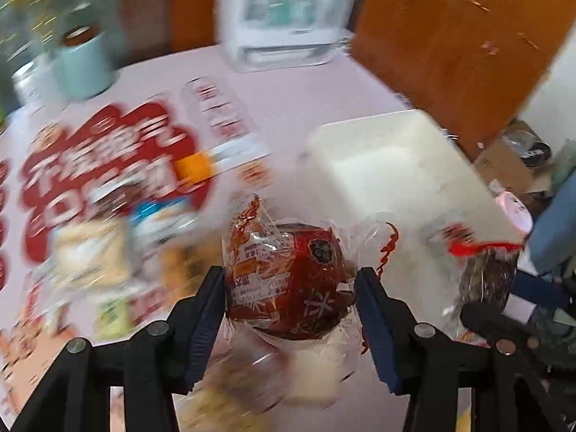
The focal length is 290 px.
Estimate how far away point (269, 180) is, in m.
0.417
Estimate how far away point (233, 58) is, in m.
0.549
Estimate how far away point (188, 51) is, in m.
0.592
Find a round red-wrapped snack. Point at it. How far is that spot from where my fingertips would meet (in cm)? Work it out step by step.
Where the fingertips would meet: at (286, 275), depth ≈ 13.1 cm
Round red-wrapped snack: at (285, 273), depth ≈ 9.1 cm
Forward = object depth - fingertip depth = 9.1 - 13.1 = -4.0 cm
Right of the fingertips ≈ 0.0 cm
Down from the fingertips ≈ -1.1 cm
Straight-line distance = √(forward² + right² + down²) = √((-4.0)² + 0.0² + (-1.1)²) = 4.1 cm
